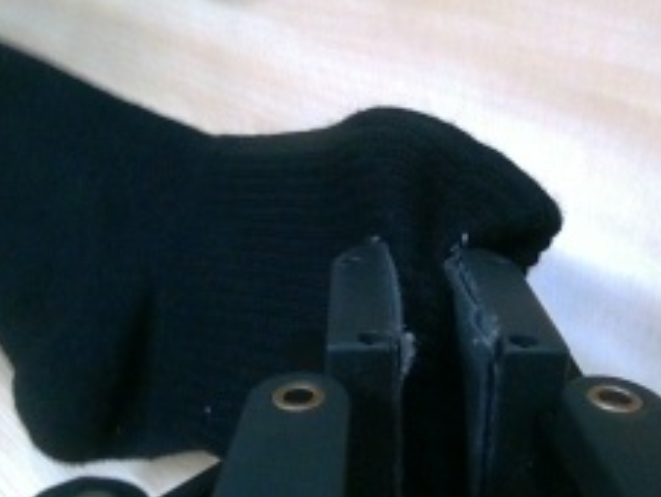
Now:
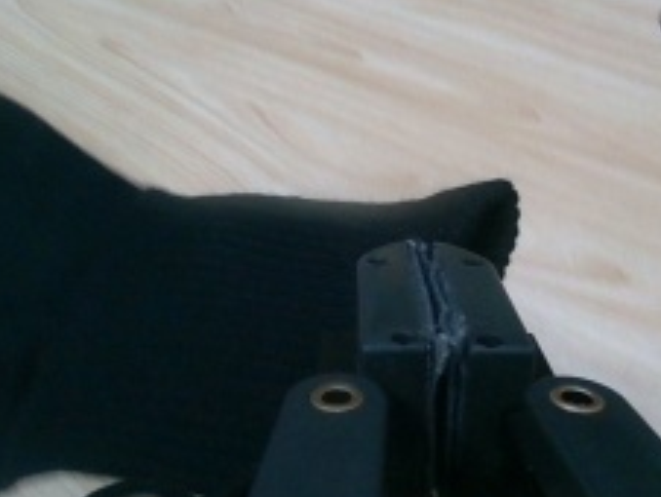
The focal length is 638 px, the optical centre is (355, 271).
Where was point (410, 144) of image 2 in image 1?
out of view
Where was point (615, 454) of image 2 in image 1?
on the gripper
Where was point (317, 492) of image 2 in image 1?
on the gripper
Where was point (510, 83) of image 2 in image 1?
out of view
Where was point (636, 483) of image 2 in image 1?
on the gripper
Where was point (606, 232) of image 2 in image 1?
out of view
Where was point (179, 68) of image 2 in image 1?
out of view
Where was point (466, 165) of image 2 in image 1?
out of view
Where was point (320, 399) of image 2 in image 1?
on the gripper
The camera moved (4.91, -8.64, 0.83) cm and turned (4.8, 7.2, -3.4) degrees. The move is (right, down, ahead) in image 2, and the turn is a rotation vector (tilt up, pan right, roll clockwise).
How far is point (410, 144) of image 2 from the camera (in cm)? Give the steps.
In image 1: out of view, so can't triangulate
Depth by eye ~ 28.5 cm
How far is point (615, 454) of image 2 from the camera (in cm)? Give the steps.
In image 1: it moves with the camera, so can't triangulate
Depth by eye ~ 6.3 cm
